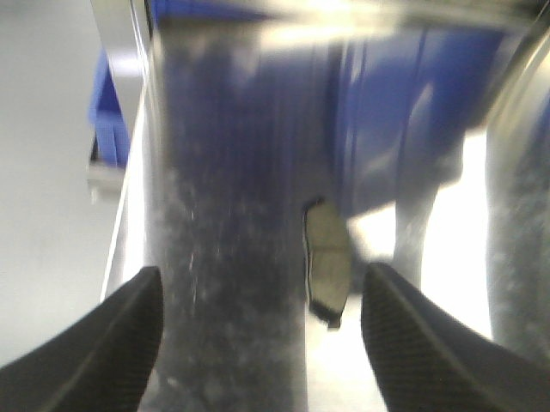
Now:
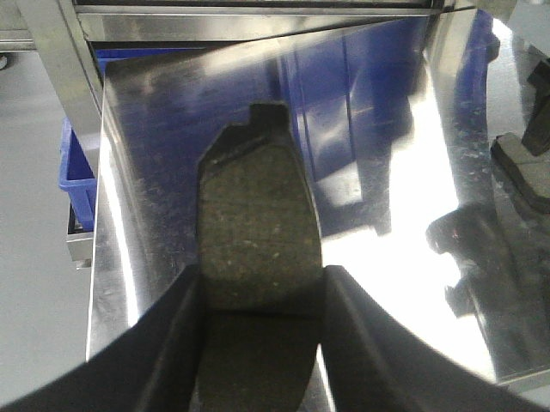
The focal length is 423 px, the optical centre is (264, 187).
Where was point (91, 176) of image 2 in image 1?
[119, 111]
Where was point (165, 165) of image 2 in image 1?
[202, 159]
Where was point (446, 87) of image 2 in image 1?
[522, 132]
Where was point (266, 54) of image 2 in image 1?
[333, 41]
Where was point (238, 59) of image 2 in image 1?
[302, 41]
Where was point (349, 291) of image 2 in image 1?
on the gripper
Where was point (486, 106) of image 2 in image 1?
out of view
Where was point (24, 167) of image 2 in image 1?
[56, 70]
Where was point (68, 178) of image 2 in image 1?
[98, 109]
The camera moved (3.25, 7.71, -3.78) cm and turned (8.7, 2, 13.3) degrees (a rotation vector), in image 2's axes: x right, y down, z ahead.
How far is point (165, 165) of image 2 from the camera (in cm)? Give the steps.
Same point in image 1: (202, 159)
Lens distortion: small
Without the rotation = (202, 159) rotated by (-8.7, -2, -13.3) degrees = (189, 240)
Disparity in y = 240 - 165 = 75 px
Pixels from centre = 240 - 187 = 53 px
Depth = (focal length · move down - pixels from centre · move ahead) / disparity = (423 · 7.71 - 53 · (-3.78)) / 75 = (3261.33 - (-200.34)) / 75 = 3461.67 / 75 = 46.2 cm
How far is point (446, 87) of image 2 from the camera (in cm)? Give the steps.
Same point in image 1: (522, 132)
Lens distortion: small
Without the rotation = (522, 132) rotated by (-8.7, -2, -13.3) degrees = (486, 142)
Disparity in y = 142 - 87 = 55 px
Pixels from centre = 142 - 187 = -45 px
Depth = (focal length · move down - pixels from centre · move ahead) / disparity = (423 · 7.71 - (-45) · (-3.78)) / 55 = (3261.33 - 170.1) / 55 = 3091.23 / 55 = 56.2 cm
